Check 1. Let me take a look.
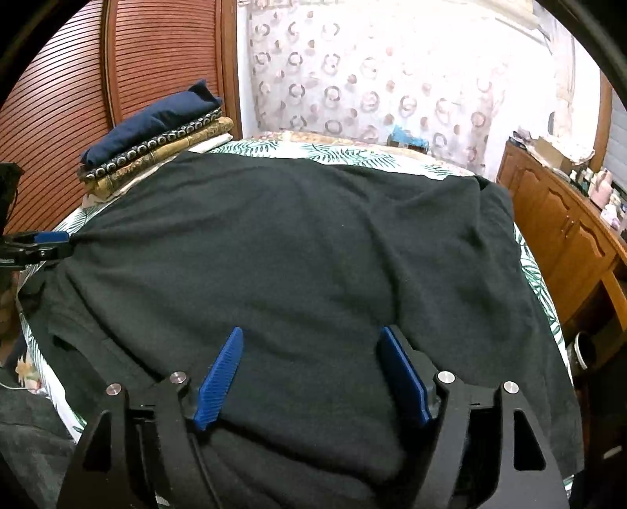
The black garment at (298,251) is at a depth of 5.8 in.
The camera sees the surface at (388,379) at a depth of 3.7 in.
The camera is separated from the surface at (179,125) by 12.5 in.
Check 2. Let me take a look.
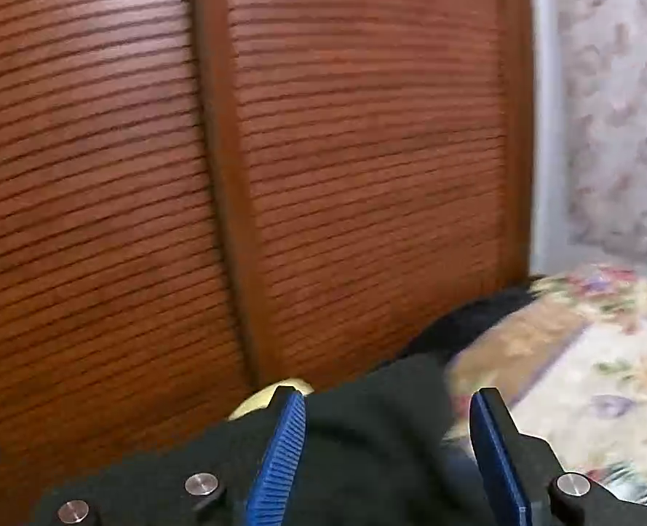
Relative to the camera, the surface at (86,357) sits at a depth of 25.9 in.
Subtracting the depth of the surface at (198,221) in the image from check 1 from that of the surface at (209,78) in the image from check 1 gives 28.7 in.
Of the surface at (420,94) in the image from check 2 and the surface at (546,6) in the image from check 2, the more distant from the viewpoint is the surface at (546,6) in the image from check 2.
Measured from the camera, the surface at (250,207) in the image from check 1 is 7.0 in away.
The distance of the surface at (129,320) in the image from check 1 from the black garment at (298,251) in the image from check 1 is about 4.2 in.
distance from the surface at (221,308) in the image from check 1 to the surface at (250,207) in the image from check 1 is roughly 3.5 in
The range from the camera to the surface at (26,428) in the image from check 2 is 24.1 in.
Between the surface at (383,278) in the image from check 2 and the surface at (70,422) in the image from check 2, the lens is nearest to the surface at (70,422) in the image from check 2.
